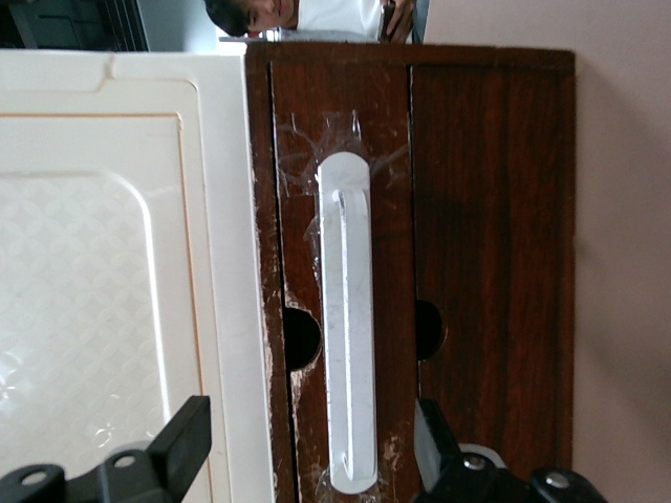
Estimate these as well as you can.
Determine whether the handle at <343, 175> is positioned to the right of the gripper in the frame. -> yes
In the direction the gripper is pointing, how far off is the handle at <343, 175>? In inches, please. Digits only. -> 3.3
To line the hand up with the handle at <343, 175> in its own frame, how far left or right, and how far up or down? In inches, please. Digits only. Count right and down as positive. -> [0.6, -3.4]
